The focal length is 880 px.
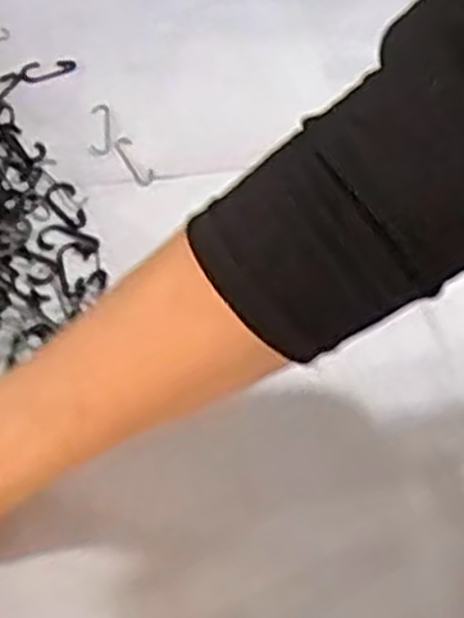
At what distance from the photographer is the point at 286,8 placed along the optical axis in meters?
0.616

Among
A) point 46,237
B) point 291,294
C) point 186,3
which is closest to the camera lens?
point 291,294

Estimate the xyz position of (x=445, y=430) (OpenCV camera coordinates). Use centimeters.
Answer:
(10.5, 5.8, 44.5)

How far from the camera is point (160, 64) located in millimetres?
572

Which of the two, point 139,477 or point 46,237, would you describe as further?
point 46,237

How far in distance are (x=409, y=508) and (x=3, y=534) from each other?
0.594 ft

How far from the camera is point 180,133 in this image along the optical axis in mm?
543

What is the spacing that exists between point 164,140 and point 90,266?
0.330ft

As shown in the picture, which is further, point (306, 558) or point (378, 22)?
point (378, 22)

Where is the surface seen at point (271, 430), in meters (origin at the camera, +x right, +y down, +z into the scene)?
(0.019, 0.056, 0.434)

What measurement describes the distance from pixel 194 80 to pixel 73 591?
321 mm

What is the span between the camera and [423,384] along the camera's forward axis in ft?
1.491

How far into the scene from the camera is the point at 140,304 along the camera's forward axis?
1.137ft

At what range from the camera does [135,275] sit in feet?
1.171

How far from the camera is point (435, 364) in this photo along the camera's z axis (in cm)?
45.9

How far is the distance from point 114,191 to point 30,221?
2.05 inches

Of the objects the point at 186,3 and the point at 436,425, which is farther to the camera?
the point at 186,3

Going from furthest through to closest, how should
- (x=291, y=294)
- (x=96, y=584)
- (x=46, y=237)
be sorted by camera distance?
(x=46, y=237)
(x=96, y=584)
(x=291, y=294)

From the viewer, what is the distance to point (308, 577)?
40.5 cm

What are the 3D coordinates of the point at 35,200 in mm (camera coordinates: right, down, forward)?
(-115, -64, 516)

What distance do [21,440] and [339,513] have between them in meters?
0.149

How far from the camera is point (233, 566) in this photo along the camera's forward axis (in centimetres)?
40.7
